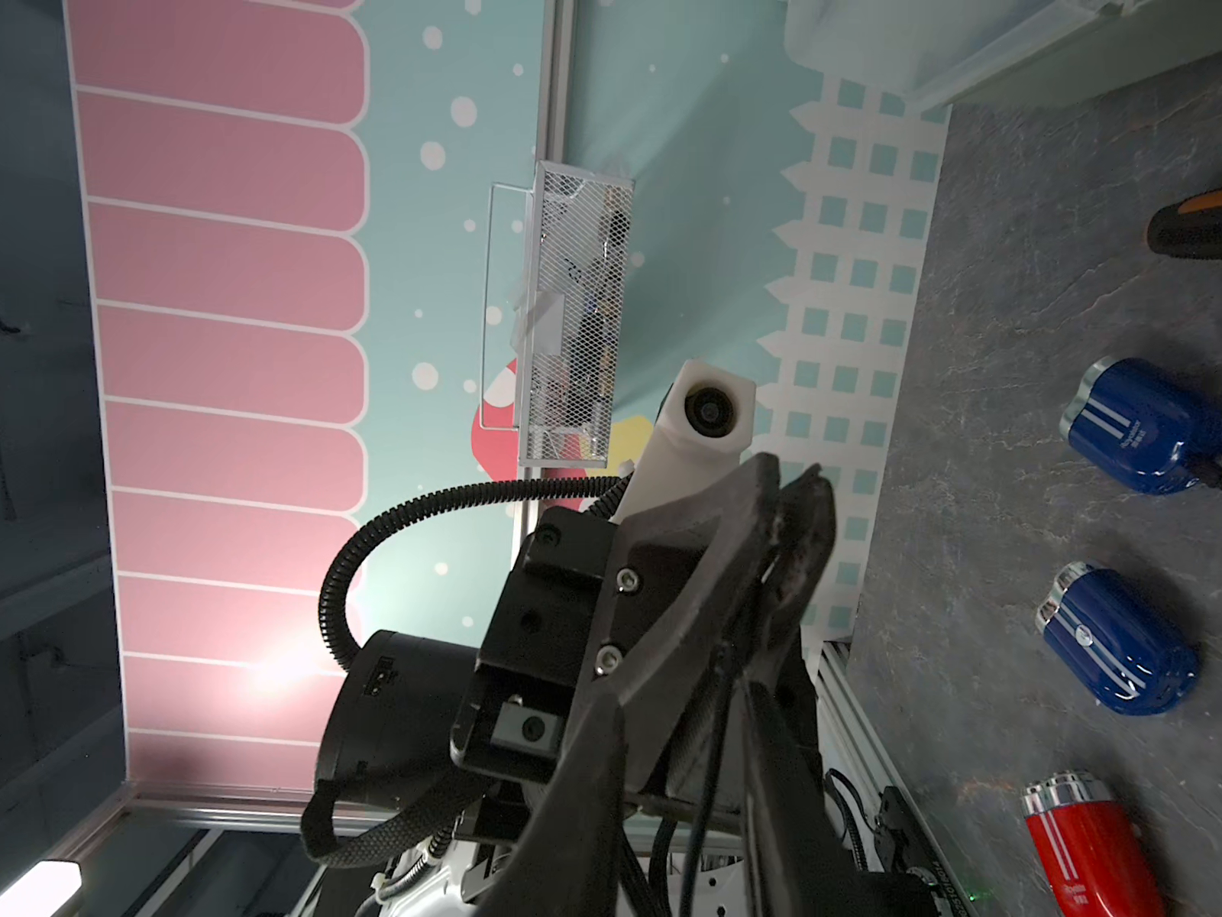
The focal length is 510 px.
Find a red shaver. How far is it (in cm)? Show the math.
Position in the image: (1098, 873)
Opposite edges: (1046, 871), (1133, 835)
Apparent size = sqrt((1133 - 1046)^2 + (871 - 835)^2) = 94 px
True size: about 4.9 cm
Depth = focal length * true size / apparent size = 510 * 4.9 / 94 = 26.6 cm
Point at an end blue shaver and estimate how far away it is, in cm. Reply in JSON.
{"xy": [1139, 425], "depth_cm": 26.4}
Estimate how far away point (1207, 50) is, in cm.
26.6
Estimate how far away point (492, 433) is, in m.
0.645
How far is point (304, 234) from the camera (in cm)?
59.4
